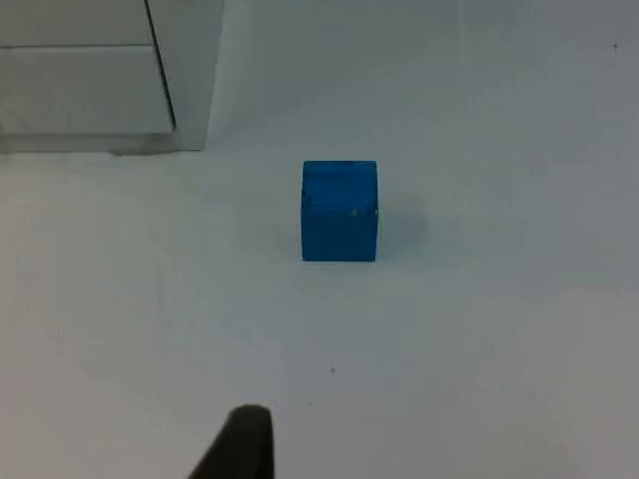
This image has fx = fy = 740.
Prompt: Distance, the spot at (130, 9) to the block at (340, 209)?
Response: about 7.5 inches

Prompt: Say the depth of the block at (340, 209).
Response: about 18.6 inches

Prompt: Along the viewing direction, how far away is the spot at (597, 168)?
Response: about 22.3 inches

